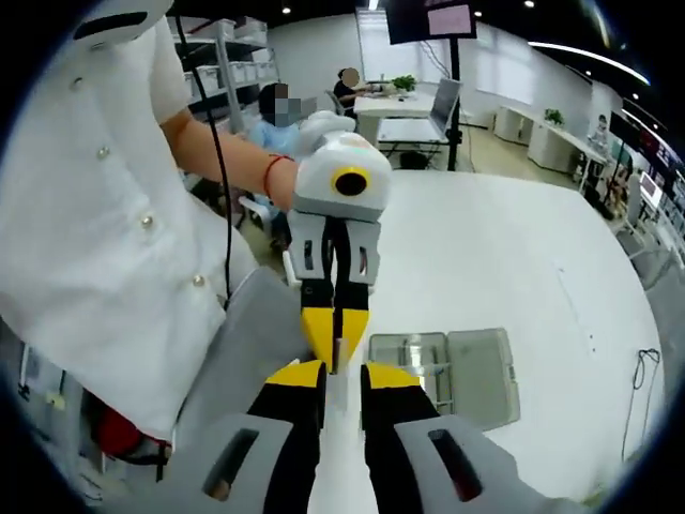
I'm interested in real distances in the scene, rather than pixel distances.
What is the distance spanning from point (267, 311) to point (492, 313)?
392mm

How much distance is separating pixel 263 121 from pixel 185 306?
4.080 ft

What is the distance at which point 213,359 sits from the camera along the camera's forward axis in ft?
0.723

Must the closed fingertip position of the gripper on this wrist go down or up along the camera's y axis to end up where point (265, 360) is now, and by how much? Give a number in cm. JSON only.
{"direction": "down", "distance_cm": 7.7}

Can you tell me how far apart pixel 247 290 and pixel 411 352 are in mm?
264

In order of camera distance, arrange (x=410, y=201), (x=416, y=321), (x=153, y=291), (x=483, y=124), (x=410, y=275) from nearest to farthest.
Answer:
(x=153, y=291) < (x=416, y=321) < (x=410, y=275) < (x=410, y=201) < (x=483, y=124)

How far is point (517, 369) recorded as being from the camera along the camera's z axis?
268 millimetres

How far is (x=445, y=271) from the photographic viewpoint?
0.431 metres

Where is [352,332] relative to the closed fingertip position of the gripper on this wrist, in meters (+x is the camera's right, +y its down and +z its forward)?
(0.003, -0.012, 0.030)

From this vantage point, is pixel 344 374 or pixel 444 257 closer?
pixel 344 374

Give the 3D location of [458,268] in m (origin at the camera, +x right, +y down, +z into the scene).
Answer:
(0.242, 0.013, 0.433)

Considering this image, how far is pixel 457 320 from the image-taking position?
0.356 metres

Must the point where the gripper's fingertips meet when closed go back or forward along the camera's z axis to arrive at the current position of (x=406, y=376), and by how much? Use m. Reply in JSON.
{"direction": "back", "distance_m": 0.036}

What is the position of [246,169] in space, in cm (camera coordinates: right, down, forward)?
(-12.0, -11.5, 24.7)

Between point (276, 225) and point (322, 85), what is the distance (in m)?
3.885

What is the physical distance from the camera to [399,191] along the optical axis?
0.652 metres

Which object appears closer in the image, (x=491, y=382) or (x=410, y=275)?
(x=491, y=382)

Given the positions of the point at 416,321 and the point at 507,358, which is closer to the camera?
the point at 507,358

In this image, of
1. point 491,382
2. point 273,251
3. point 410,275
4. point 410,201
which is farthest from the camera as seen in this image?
point 273,251

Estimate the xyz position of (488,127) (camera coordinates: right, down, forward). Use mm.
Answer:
(3112, -2878, 3475)

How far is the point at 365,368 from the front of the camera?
98mm

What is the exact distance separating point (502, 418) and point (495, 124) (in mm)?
5188

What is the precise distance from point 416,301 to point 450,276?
94mm

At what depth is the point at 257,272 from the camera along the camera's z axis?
29.7 cm

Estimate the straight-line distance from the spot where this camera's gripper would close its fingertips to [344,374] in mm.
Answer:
27

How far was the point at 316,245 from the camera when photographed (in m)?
0.176

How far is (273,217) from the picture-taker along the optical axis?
1.022 meters
